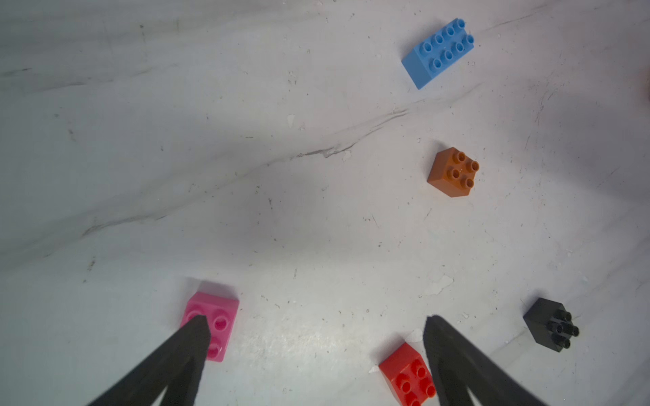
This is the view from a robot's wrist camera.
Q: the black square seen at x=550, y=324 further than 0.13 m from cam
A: Yes
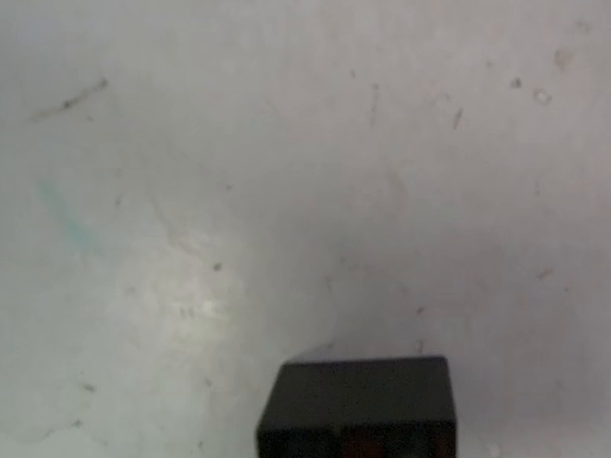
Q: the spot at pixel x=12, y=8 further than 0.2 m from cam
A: No
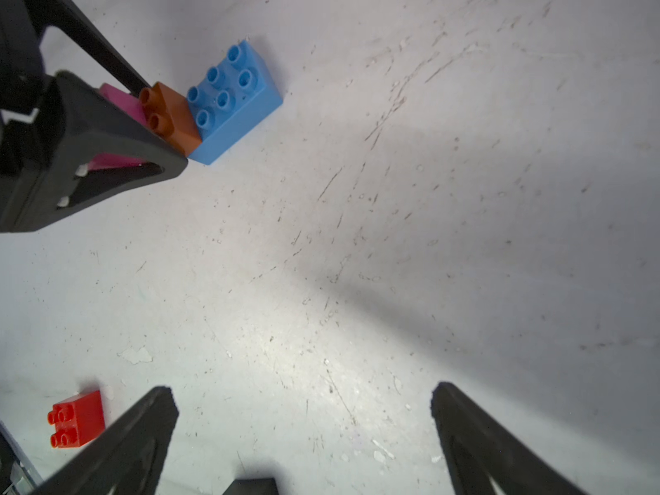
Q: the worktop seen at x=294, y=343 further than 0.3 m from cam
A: No
